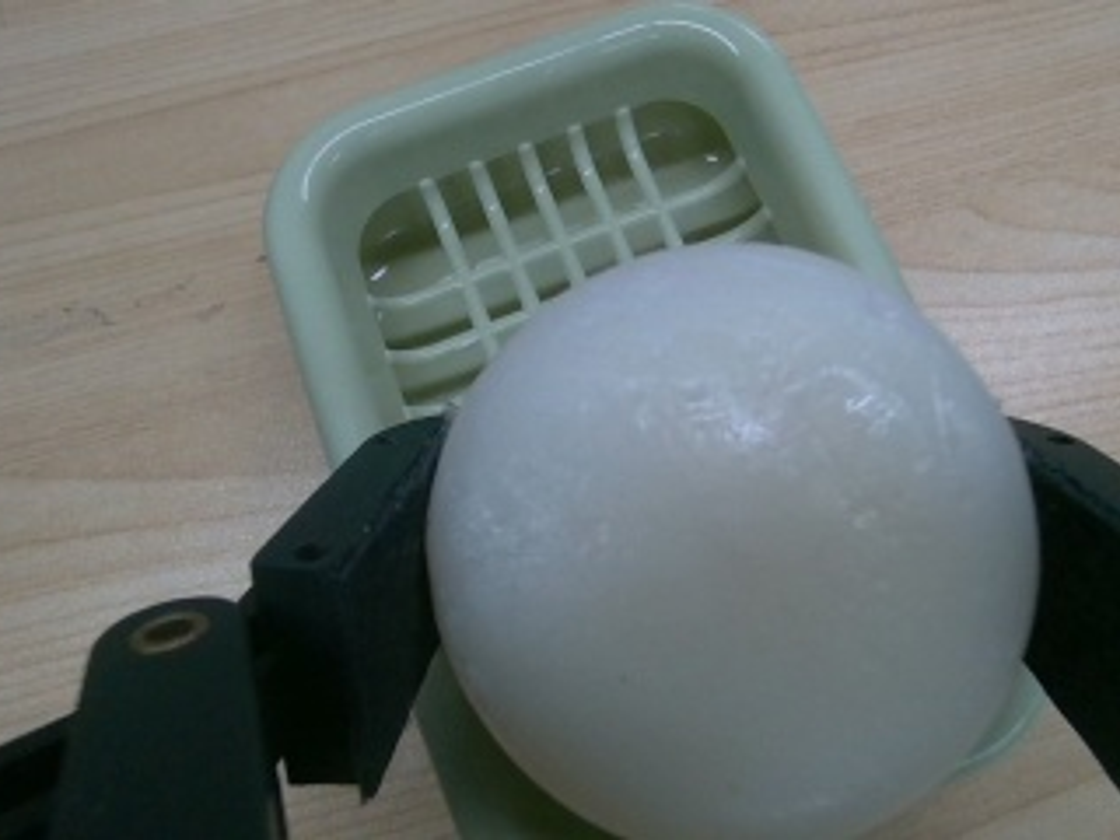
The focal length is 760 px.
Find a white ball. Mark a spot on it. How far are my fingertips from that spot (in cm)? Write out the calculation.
Where the fingertips would meet: pixel (698, 470), depth ≈ 11.4 cm
White ball: pixel (733, 516), depth ≈ 6.8 cm
Ahead = object depth − fingertip depth = 6.8 − 11.4 = -4.6 cm
Right of the fingertips ≈ -0.1 cm
Down from the fingertips ≈ 0.1 cm
Total distance = √(ahead² + right² + down²) = √((-4.6)² + (-0.1)² + 0.1²) = 4.6 cm
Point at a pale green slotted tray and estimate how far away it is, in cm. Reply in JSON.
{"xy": [624, 141], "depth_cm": 12.9}
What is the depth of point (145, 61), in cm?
15.3
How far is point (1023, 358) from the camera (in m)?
0.142
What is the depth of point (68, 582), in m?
0.132
